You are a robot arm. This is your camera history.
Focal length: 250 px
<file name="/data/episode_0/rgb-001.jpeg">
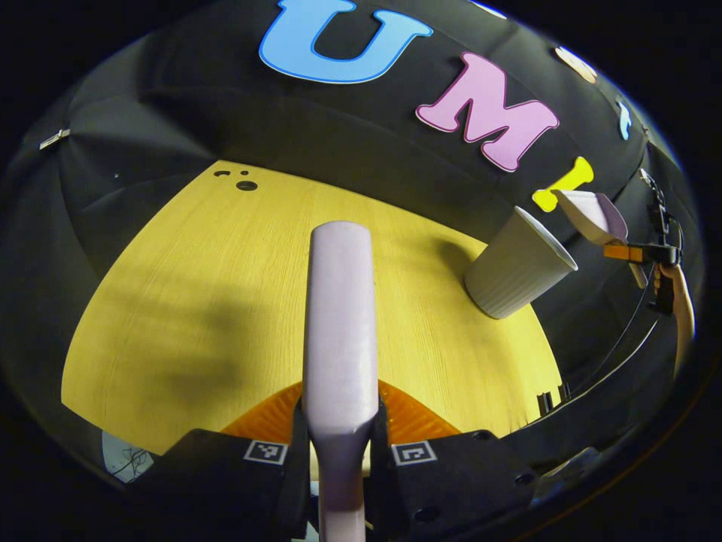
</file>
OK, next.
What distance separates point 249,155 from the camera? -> Approx. 47.7cm
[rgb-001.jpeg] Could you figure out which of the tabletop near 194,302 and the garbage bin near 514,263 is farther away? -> The garbage bin
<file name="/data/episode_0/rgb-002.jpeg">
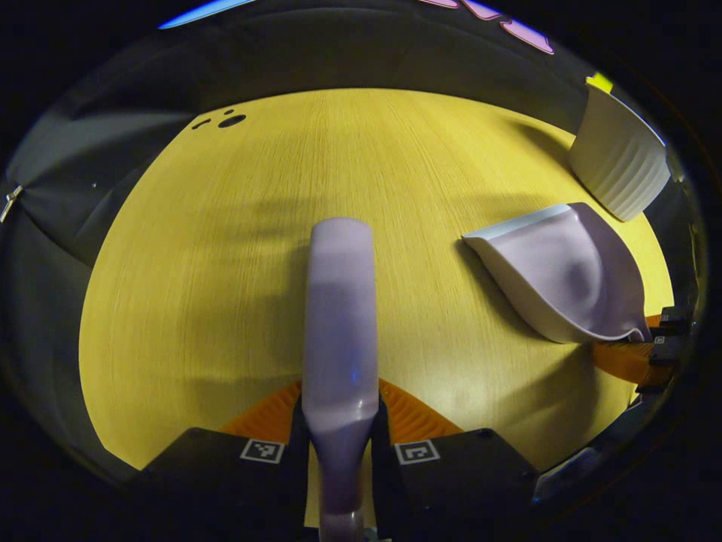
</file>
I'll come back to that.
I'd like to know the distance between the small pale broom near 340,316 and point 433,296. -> Approx. 10.1cm
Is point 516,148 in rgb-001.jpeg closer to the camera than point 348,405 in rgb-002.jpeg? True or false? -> False
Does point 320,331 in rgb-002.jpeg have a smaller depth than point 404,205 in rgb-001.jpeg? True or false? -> True
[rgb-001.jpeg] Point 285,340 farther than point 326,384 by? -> Approx. 15.0cm
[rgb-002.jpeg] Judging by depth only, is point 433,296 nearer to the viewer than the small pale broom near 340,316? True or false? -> False
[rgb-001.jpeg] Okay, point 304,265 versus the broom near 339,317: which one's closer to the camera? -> The broom near 339,317
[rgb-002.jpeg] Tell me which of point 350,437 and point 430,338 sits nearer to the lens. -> Point 350,437
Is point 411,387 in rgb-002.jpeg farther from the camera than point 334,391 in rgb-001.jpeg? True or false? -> True
